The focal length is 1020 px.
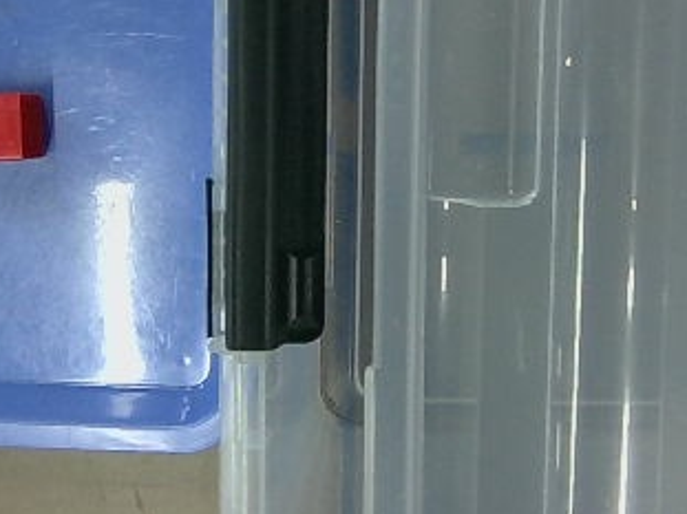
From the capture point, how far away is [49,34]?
49.1 cm

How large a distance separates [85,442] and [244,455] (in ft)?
0.594

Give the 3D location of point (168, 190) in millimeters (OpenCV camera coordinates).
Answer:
(-86, -33, 502)

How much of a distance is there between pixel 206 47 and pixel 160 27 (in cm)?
2.5

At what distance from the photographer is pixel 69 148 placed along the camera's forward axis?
1.638ft

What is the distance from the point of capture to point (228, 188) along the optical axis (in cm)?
32.8

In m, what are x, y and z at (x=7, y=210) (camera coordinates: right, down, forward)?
(-0.164, -0.023, 0.504)

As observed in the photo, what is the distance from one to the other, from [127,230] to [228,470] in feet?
0.627

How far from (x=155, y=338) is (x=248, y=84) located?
0.223 m

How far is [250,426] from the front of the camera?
341 millimetres

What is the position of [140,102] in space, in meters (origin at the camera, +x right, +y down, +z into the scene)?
(-0.099, -0.075, 0.496)

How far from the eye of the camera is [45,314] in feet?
1.677

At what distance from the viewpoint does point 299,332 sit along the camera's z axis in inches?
13.24

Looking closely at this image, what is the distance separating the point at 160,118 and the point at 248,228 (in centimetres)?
19.0

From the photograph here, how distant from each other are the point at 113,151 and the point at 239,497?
21.6cm

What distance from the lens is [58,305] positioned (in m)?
0.510

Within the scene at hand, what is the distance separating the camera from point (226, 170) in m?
0.329

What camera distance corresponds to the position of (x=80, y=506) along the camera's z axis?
525 millimetres
